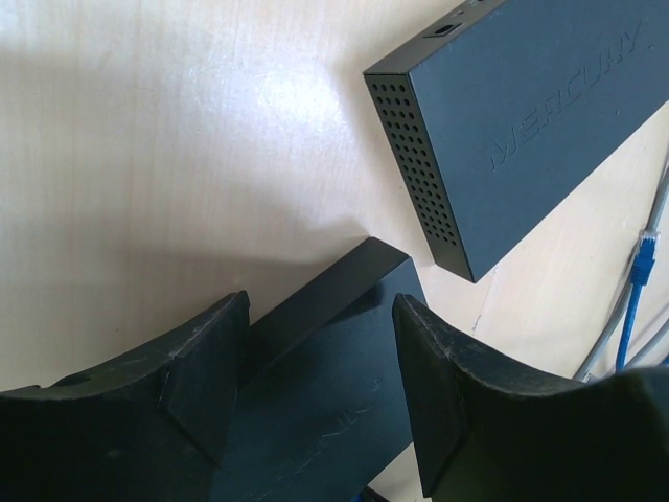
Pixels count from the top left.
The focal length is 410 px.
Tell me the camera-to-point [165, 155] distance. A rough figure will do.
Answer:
0.12 m
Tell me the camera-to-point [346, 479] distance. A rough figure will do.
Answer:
0.18 m
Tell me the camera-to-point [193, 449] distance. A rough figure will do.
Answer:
0.09 m
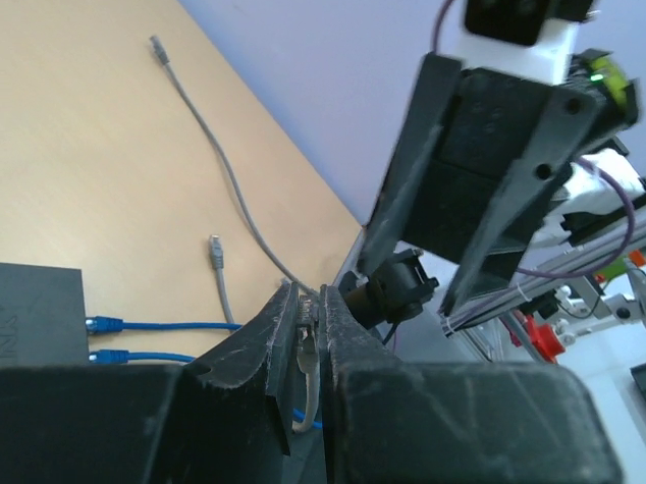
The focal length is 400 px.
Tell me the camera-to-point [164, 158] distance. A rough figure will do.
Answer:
0.50 m
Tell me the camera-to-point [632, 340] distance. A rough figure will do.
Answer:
2.76 m
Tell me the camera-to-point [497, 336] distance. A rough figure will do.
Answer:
1.18 m
